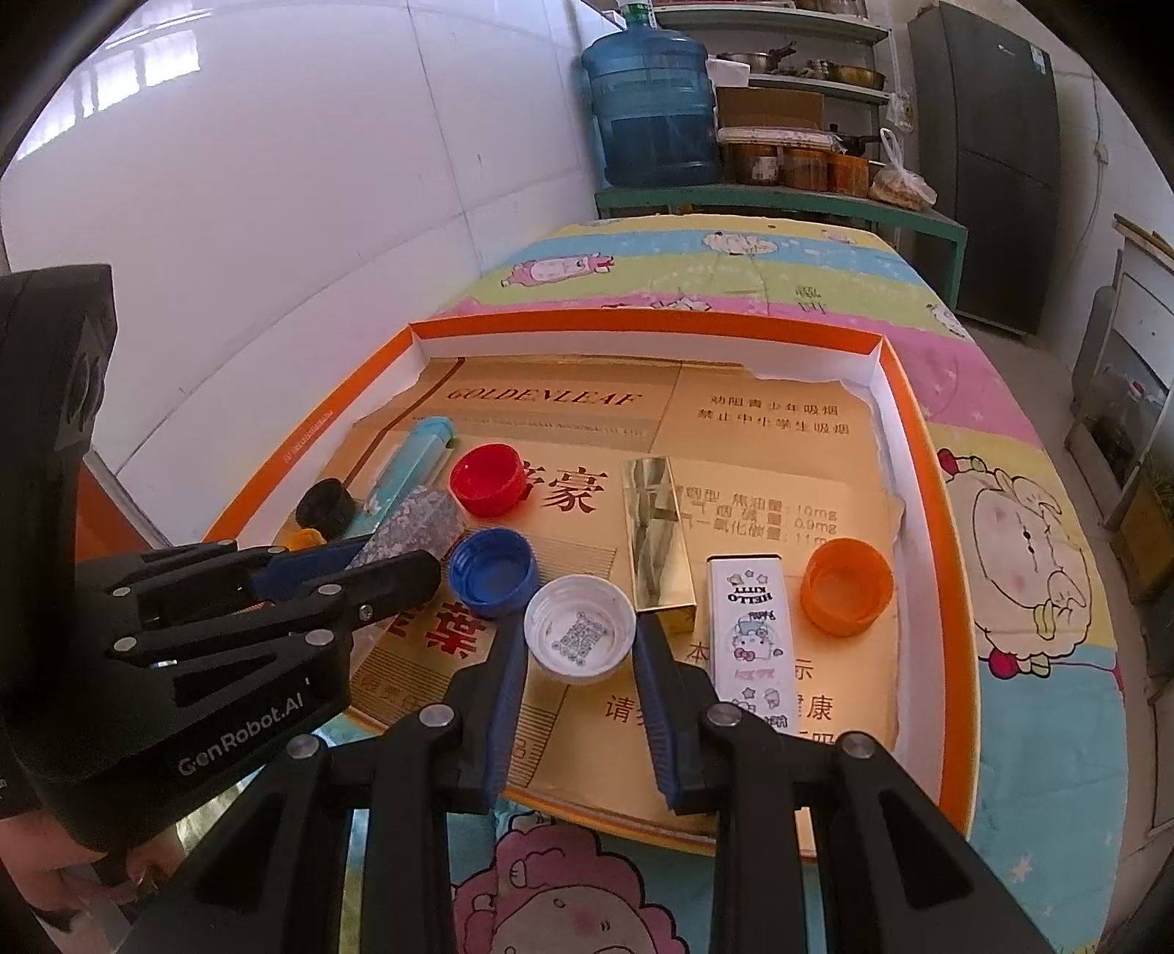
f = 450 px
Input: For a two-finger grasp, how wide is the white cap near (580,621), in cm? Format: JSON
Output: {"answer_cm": 3.0}
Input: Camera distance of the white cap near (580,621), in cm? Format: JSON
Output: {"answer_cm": 12.4}
